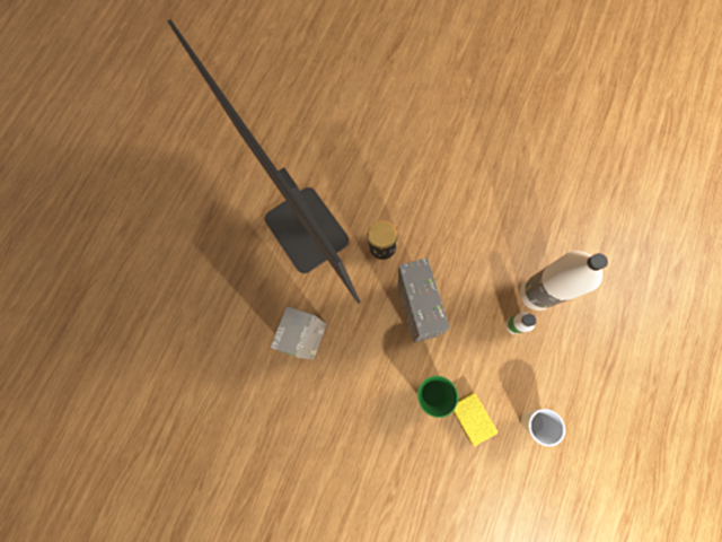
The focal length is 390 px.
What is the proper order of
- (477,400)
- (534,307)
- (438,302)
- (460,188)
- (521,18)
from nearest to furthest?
(438,302) → (477,400) → (534,307) → (460,188) → (521,18)

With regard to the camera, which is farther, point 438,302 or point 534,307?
point 534,307

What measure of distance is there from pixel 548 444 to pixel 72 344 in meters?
1.235

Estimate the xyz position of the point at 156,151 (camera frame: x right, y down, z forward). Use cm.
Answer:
(-63.7, -37.0, 119.9)

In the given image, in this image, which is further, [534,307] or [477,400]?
[534,307]

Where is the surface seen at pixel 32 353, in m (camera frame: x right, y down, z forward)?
(-0.910, 0.229, 1.067)

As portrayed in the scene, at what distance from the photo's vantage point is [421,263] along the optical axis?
831mm

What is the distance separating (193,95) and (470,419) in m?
1.258

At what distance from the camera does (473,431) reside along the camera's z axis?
899mm

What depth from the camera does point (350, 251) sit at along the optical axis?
1070 mm

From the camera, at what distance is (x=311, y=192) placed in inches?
43.79

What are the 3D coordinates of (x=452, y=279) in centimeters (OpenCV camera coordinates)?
(24.5, 2.3, 102.8)

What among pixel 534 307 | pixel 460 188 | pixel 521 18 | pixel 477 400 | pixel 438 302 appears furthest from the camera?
pixel 521 18

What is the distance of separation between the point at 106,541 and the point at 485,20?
5.879 feet

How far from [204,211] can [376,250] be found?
1.761ft

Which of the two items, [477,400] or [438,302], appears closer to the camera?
[438,302]

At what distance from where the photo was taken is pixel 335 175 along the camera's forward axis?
1.131 metres

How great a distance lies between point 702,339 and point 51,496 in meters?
1.663

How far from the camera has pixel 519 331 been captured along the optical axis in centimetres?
92.5

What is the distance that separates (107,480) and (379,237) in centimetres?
91.5

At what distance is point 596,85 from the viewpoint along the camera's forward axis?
1.139 meters

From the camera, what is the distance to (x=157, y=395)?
101.2 cm

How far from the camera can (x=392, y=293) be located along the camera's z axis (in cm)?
103.2
